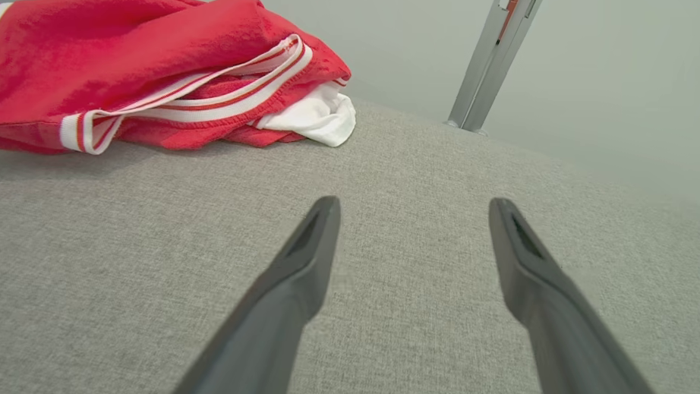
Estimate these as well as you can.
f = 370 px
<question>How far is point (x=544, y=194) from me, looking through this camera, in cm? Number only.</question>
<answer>33.9</answer>
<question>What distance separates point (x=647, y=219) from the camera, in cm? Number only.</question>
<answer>34.7</answer>
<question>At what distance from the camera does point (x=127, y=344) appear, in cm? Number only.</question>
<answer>18.5</answer>
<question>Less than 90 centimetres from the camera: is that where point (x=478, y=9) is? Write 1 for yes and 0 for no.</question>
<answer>1</answer>
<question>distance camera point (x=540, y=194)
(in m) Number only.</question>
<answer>0.337</answer>
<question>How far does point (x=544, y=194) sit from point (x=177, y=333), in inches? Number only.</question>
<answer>12.5</answer>
